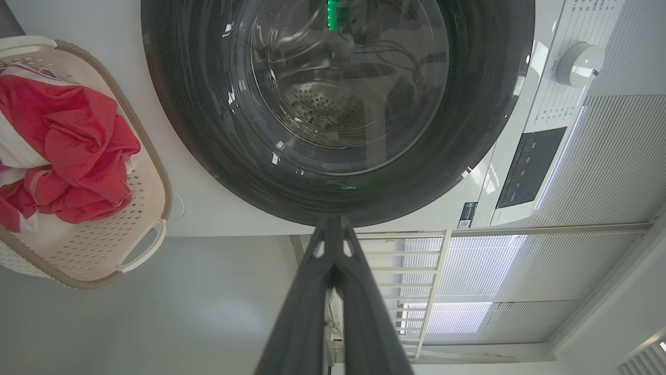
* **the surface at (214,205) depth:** 48 cm
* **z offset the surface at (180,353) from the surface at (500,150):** 33 cm
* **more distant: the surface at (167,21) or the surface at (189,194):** the surface at (189,194)
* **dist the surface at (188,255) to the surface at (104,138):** 52 cm
